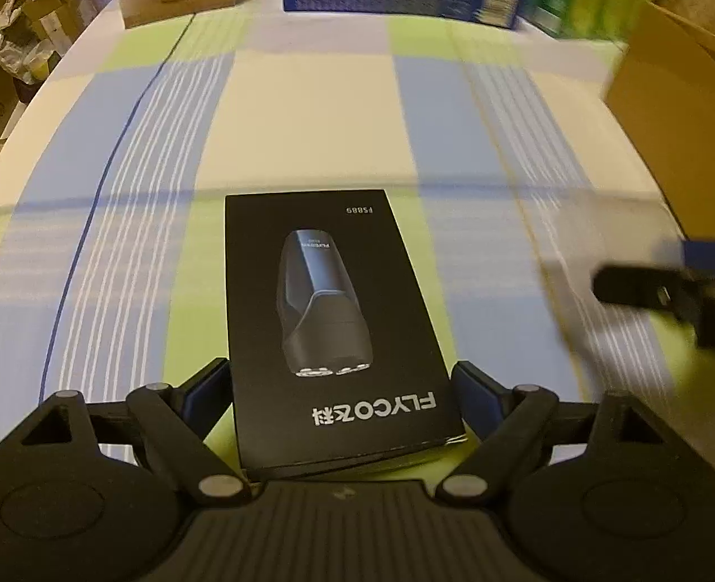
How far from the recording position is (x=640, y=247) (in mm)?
260

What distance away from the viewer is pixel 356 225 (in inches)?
6.73

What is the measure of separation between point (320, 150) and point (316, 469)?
0.215 metres

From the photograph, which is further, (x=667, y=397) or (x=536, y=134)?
(x=536, y=134)

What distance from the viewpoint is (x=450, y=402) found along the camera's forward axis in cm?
13.4

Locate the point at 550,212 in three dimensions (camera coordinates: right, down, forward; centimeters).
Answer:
(13.5, -5.3, 26.6)

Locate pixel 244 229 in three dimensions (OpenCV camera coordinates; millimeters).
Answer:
(-46, -25, 167)

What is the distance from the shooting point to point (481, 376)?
12.6 cm

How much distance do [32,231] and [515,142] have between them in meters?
0.364

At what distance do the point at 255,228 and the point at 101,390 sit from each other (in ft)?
0.384

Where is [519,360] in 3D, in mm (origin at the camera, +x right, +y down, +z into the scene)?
(86, 38, 210)

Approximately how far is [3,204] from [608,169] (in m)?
0.491

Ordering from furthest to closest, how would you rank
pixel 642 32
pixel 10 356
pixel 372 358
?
pixel 642 32, pixel 10 356, pixel 372 358

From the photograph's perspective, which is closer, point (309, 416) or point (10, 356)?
point (309, 416)

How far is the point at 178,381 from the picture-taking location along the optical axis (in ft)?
0.615

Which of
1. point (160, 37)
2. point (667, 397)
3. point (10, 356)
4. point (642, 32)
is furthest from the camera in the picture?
point (160, 37)

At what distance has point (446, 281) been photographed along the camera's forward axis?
230mm

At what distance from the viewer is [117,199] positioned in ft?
0.782

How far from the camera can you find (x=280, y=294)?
0.494ft

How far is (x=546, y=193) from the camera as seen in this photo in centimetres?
27.4

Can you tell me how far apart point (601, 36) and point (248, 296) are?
611 mm

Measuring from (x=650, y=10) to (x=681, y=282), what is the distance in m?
0.318

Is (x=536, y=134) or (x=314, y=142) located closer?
(x=314, y=142)
